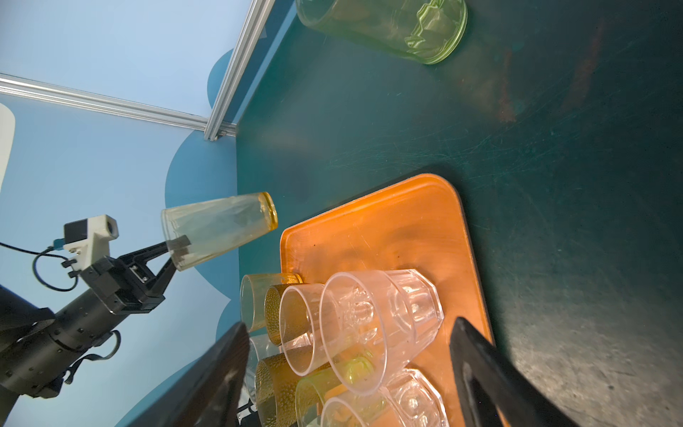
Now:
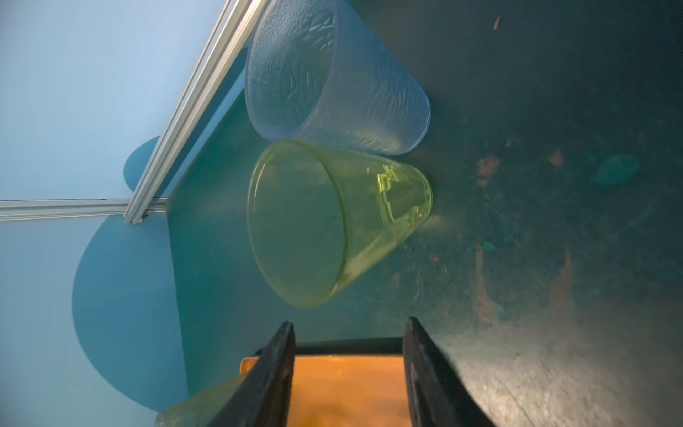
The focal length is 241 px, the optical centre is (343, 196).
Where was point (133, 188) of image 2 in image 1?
[212, 107]
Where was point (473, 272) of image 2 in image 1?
[498, 78]
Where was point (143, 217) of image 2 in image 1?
[218, 136]
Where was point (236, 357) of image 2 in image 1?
[277, 239]
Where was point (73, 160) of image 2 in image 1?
[173, 68]
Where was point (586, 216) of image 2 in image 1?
out of view
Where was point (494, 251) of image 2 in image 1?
[523, 49]
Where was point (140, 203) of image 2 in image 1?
[214, 122]
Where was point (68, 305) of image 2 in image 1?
[162, 190]
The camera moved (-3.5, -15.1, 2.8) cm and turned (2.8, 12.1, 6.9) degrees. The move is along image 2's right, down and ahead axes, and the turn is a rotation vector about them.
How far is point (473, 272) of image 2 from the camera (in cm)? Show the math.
In image 1: (498, 78)
Lens distortion: small, but non-square pixels can throw off triangulation
Depth ≈ 19.9 cm
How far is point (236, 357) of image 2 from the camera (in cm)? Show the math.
In image 1: (277, 239)
Lens distortion: small, but non-square pixels can throw off triangulation
Depth ≈ 46.3 cm
